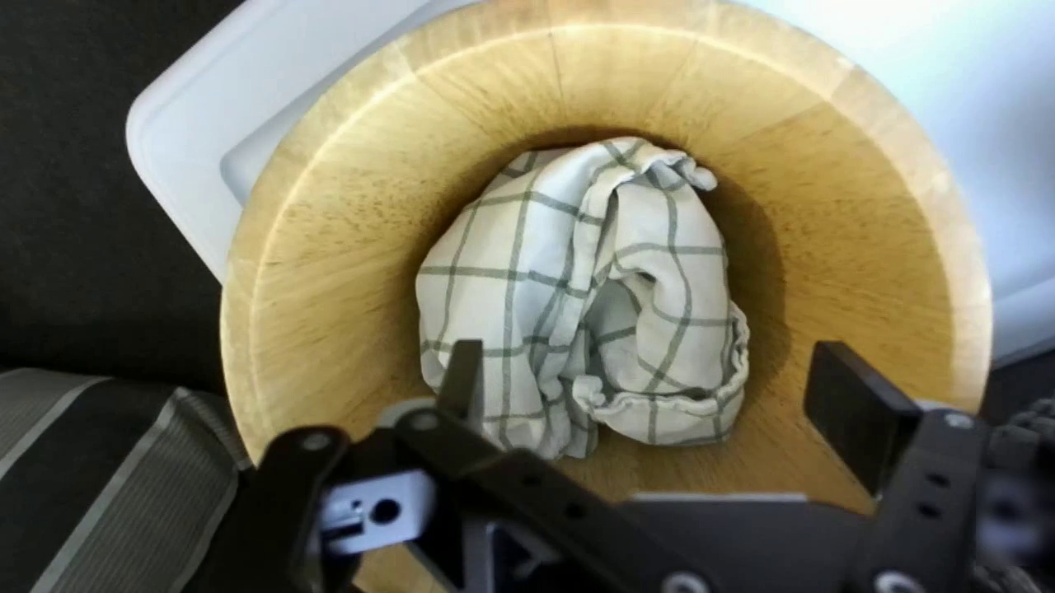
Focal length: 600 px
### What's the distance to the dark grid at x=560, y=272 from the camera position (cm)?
About 30 cm.

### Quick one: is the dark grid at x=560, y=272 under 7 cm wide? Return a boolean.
False

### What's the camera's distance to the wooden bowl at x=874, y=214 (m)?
About 0.24 m.

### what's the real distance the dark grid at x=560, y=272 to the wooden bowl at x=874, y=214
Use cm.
About 14 cm.

